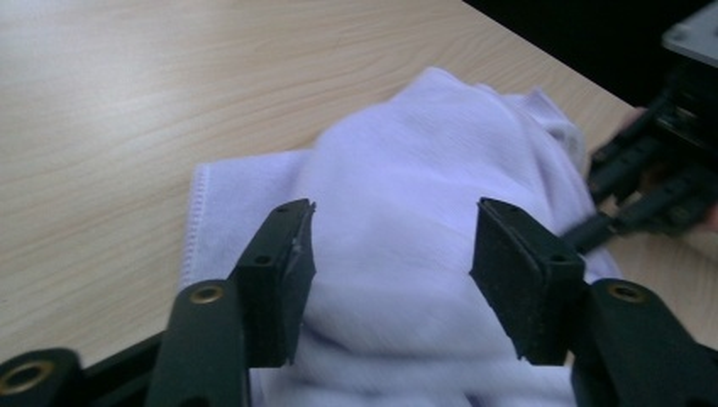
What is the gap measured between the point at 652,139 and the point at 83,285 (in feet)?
0.963

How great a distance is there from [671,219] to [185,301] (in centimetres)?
22.7

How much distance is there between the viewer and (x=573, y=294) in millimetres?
69

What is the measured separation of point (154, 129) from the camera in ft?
0.696

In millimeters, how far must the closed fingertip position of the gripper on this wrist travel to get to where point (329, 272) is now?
58

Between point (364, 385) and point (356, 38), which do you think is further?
point (356, 38)

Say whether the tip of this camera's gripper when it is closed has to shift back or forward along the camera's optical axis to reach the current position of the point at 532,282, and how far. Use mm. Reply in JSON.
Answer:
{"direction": "back", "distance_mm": 41}

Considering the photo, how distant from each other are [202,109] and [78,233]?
4.18 inches

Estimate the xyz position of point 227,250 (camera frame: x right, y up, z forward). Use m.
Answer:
(-0.063, -0.022, 0.177)

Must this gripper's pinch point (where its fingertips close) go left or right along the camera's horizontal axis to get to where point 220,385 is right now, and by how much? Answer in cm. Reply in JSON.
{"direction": "left", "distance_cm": 2.8}

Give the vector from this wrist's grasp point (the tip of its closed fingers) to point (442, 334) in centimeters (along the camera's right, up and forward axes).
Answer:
(2.5, -4.6, 3.7)

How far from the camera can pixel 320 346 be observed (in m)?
0.152

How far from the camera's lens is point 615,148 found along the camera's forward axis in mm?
216

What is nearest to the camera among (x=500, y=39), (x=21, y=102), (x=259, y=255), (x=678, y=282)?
(x=259, y=255)

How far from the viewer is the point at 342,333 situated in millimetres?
150

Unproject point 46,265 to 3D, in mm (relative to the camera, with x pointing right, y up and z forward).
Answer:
(-129, -25, 150)

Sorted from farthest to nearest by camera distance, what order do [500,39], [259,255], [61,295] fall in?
[500,39]
[61,295]
[259,255]

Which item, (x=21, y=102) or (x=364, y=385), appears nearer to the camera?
(x=364, y=385)

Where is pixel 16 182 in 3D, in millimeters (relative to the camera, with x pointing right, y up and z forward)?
(-158, 10, 168)

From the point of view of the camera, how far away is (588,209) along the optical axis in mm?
212

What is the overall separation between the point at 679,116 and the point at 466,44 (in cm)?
28.0

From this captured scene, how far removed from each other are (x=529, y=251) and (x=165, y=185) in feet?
0.589

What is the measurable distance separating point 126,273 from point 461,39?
42.7cm

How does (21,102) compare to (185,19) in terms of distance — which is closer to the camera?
(21,102)

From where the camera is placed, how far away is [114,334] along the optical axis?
142 millimetres

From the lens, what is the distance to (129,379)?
62mm

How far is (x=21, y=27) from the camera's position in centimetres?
23.2
